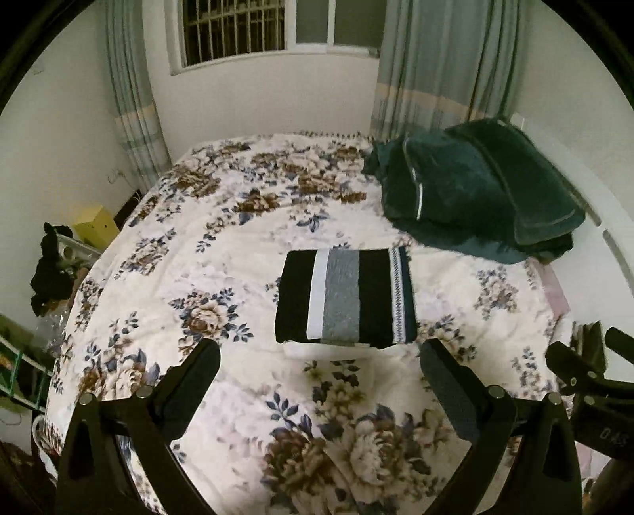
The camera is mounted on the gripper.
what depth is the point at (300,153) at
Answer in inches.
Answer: Relative to the camera, the point at (300,153) sits at a depth of 40.2 in.
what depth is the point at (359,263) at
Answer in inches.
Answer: Relative to the camera, the point at (359,263) sits at a depth of 21.0 in.
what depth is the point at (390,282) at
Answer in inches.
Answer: Relative to the camera, the point at (390,282) sits at a depth of 19.8 in.
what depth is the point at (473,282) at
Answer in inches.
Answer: Relative to the camera, the point at (473,282) sits at a depth of 25.1 in.
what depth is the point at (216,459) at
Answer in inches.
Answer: Relative to the camera, the point at (216,459) sits at a depth of 13.5 in.
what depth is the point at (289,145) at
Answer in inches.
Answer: Relative to the camera, the point at (289,145) sits at a depth of 42.5 in.
